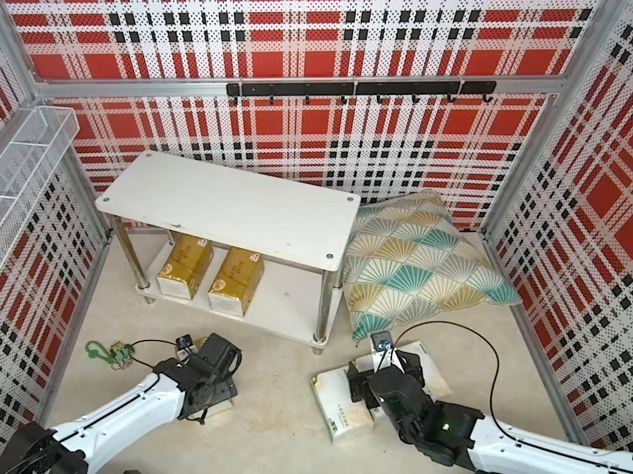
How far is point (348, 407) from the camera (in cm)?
83.6
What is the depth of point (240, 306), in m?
0.930
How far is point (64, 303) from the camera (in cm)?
106.7
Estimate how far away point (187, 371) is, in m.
0.630
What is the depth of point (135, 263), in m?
0.955
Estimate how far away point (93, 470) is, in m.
0.454
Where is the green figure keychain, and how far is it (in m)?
(120, 356), 0.953 m
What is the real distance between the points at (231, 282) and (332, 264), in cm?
31.2
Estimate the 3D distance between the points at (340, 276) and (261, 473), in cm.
46.6
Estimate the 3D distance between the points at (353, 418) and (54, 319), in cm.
75.9
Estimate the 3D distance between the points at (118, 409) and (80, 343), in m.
0.563
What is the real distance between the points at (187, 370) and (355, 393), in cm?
31.9
